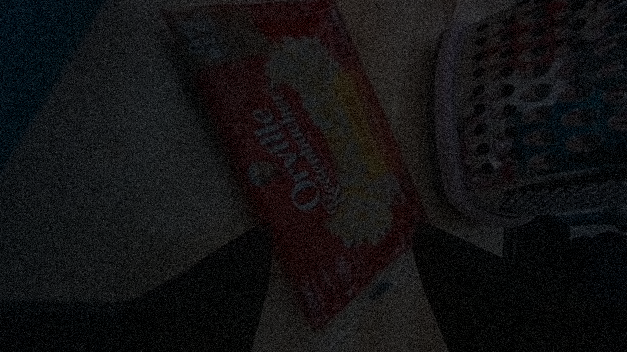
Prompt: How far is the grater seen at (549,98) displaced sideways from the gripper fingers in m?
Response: Looks like 0.115 meters to the right.

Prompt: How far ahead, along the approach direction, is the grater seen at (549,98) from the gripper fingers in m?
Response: Still 0.078 meters.

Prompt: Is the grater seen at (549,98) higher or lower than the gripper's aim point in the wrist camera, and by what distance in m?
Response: Moving 0.038 meters up aligns it.

